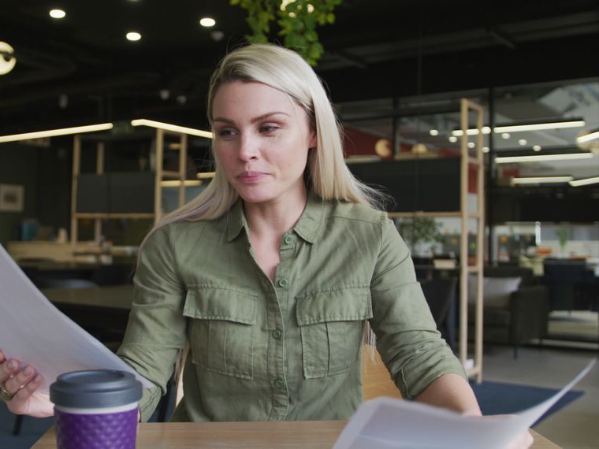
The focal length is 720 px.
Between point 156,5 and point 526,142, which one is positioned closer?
point 156,5

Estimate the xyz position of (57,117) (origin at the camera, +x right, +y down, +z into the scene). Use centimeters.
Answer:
(-448, -197, 1301)

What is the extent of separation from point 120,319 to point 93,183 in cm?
556

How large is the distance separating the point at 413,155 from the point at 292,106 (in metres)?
8.06

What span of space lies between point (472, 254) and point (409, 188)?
9.74 ft

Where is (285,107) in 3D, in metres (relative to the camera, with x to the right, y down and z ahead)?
(-0.03, -0.23, 1.43)

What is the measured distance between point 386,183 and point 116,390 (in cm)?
633

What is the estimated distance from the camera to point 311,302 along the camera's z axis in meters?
1.48

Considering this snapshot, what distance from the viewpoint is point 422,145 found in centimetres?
987

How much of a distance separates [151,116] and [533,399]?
7443mm

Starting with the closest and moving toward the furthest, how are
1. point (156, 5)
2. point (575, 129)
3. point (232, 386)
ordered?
point (232, 386) < point (156, 5) < point (575, 129)

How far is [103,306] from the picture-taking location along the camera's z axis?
3625 millimetres

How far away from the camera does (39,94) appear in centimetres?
1126

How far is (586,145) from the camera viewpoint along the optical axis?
9112 mm

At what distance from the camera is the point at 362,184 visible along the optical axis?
71.1 inches

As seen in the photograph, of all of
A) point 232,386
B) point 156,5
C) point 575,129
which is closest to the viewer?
point 232,386

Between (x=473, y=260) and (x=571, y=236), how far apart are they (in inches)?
94.2

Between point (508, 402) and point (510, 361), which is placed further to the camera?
point (510, 361)

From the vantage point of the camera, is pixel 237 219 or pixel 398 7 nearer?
pixel 237 219

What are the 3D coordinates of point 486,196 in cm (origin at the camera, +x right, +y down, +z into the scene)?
(244, -37, 955)

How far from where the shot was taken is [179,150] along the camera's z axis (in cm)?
1437

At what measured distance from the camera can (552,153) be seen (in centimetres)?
924

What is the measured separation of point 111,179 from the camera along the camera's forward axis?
870 centimetres
